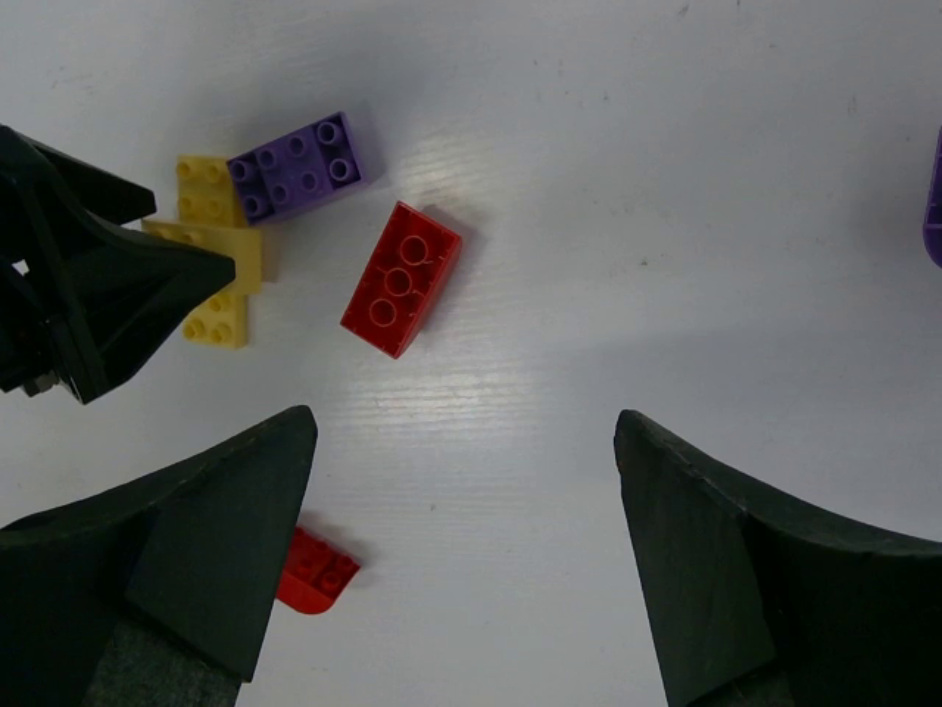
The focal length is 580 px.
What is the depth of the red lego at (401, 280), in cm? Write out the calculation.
True span ≈ 6.3 cm
Edges: (371, 343), (432, 220)
Apparent span = √((432 − 371)² + (343 − 220)²) = 137 px
Distance from the camera = focal length × true span ÷ apparent span = 580 × 6.3 ÷ 137 = 26.7 cm
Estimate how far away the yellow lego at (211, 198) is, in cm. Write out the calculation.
True span ≈ 3.0 cm
Edges: (211, 158), (211, 224)
Apparent span = 224 − 158 = 66 px
Distance from the camera = focal length × true span ÷ apparent span = 580 × 3.0 ÷ 66 = 26.4 cm
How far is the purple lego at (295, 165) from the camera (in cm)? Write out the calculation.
True span ≈ 3.2 cm
Edges: (283, 137), (313, 206)
Apparent span = √((313 − 283)² + (206 − 137)²) = 75 px
Distance from the camera = focal length × true span ÷ apparent span = 580 × 3.2 ÷ 75 = 24.7 cm
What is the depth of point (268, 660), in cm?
35.4
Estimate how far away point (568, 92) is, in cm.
24.2
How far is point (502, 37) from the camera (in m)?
0.243
